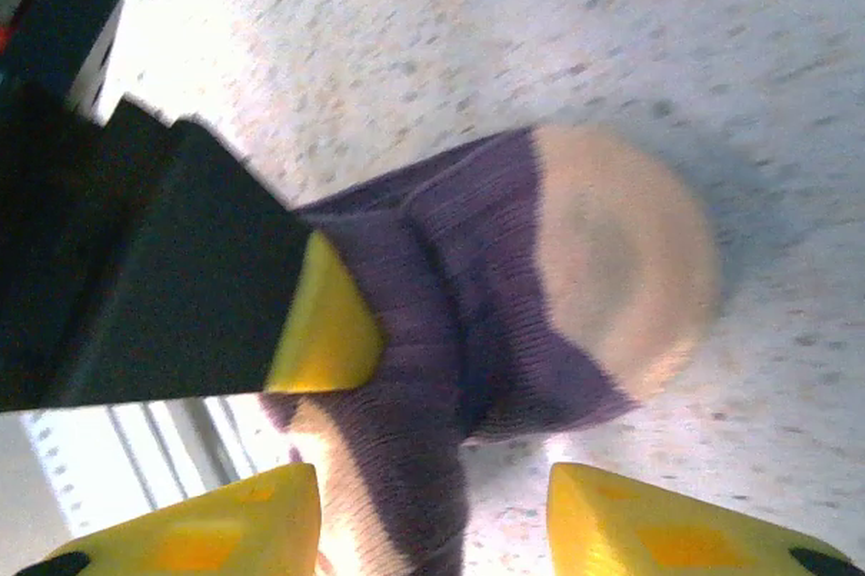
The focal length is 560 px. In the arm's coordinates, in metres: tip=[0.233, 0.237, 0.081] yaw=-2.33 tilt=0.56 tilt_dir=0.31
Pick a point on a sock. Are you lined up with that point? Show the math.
Sock: pixel (532, 265)
Spot straight below the gripper: (541, 379)
Error right in the image ≈ -0.004 m
Error up in the image ≈ 0.028 m
Image right, in the arm's axes = (cos(yaw), sin(yaw)) = (cos(-2.33), sin(-2.33)) = (-0.688, -0.725)
Image up, in the arm's axes = (-sin(yaw), cos(yaw)) = (0.725, -0.688)
Move = error right × image right + error up × image up = -0.004 × (-0.688, -0.725) + 0.028 × (0.725, -0.688) = (0.023, -0.016) m
Target = tip + move = (0.233, 0.237) + (0.023, -0.016) = (0.256, 0.221) m
Distance to move = √(0.023² + (-0.016)²) = 0.028 m
Lined up (within 0.02 m)? 0.028 ≥ 0.02, so no
